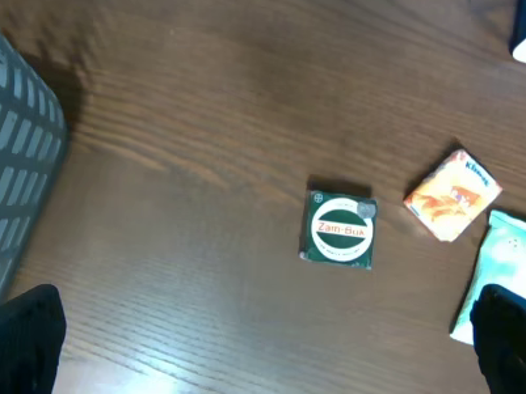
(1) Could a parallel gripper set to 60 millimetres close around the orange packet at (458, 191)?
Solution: no
